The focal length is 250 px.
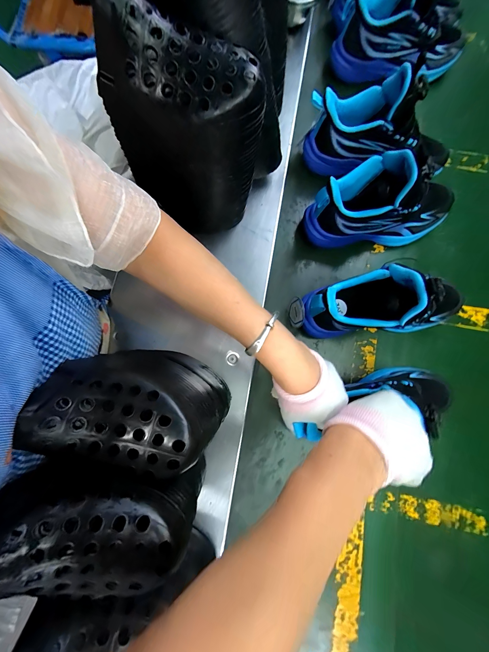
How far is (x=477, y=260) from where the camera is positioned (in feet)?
1.430

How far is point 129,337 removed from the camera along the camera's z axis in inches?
15.37

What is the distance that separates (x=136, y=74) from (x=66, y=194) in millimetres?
140

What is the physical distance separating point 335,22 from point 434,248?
0.494m

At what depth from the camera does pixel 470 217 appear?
44.1cm

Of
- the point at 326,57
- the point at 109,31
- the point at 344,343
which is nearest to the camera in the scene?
the point at 109,31

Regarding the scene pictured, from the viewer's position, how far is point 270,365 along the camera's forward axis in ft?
0.824

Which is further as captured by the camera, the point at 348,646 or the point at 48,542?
the point at 348,646

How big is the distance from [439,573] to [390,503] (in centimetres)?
11.5

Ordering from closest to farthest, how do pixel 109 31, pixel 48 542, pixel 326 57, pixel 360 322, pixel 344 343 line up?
pixel 48 542 → pixel 109 31 → pixel 360 322 → pixel 344 343 → pixel 326 57

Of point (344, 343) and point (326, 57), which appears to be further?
point (326, 57)

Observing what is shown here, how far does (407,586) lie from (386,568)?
0.131 ft

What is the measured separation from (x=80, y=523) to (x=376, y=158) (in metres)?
0.497

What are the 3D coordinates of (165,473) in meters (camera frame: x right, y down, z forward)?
(-0.063, 0.119, 0.203)

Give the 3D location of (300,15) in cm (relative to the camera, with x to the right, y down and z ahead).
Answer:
(10.6, -58.9, 47.7)

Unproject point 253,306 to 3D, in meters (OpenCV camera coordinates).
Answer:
(0.009, -0.020, 0.252)

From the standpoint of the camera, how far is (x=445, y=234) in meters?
0.435

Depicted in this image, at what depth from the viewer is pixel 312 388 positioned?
0.254 meters

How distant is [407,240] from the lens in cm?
42.0

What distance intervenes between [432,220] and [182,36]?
15.76 inches

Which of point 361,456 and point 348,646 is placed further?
point 348,646

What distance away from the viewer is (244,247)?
0.408m

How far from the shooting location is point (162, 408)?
8.36 inches
